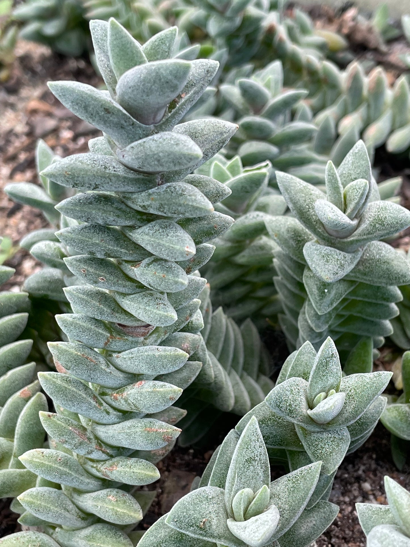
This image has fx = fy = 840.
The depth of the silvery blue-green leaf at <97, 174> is 23.6 cm.
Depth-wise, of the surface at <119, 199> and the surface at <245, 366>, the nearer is the surface at <119, 199>.
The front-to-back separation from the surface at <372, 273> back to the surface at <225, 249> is 4.9 cm.
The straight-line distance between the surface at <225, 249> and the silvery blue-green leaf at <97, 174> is 11.6 cm.
